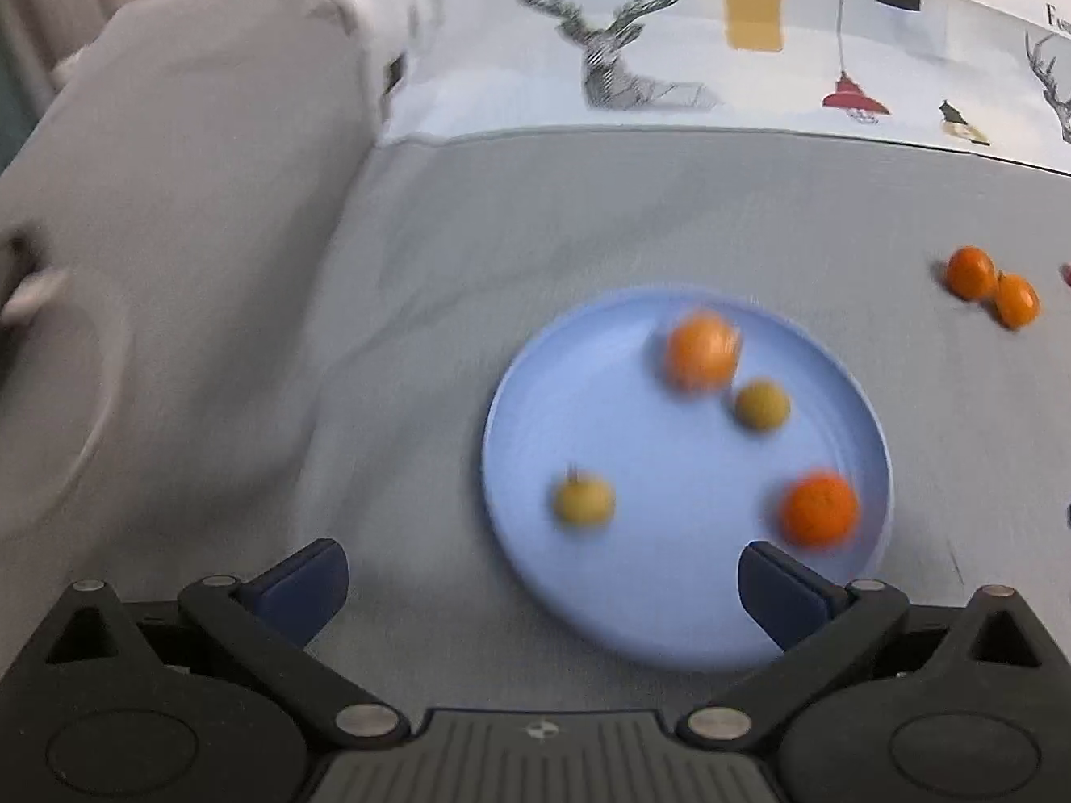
Is the plastic-wrapped orange @ [700, 359] wider than 2 centimeters across? Format: JSON Answer: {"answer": true}
Tell me the move, in the camera's own directions (left/right, up/down, forward/back), that brings the plastic-wrapped orange @ [700, 359] to where the blue plate @ [646, 585] is. (Unit: centimeters) No need to be exact. Use signs: + is right and down and forward. Format: JSON Answer: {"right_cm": -3, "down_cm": 10, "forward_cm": -4}
